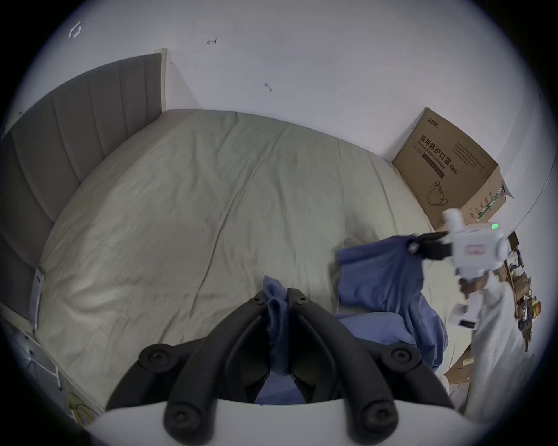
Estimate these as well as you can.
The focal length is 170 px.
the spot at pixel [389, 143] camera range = 33.1 in
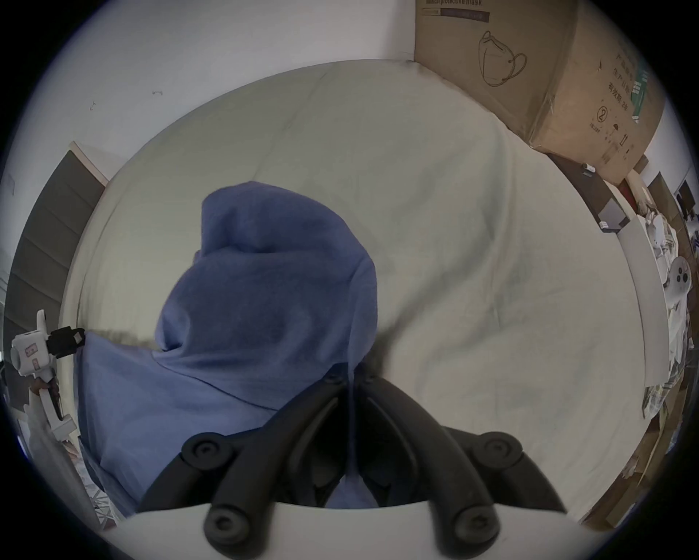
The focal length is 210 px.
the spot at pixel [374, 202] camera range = 6.2 in
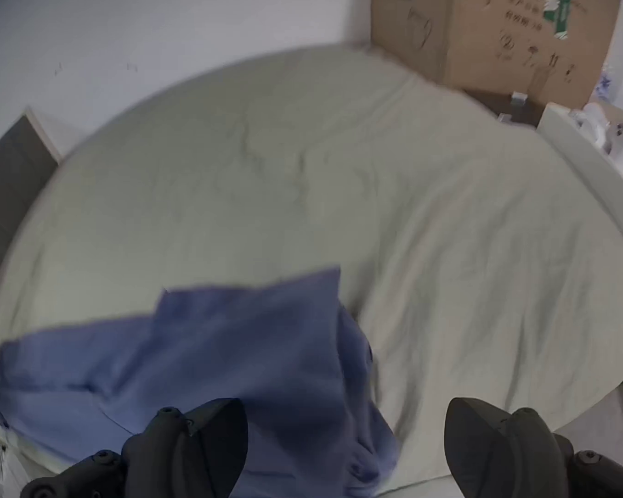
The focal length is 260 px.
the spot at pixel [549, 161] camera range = 11.4 in
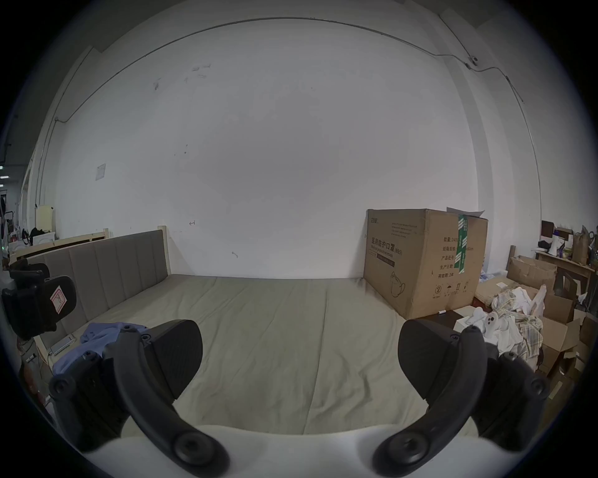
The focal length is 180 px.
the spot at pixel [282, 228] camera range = 46.1 in
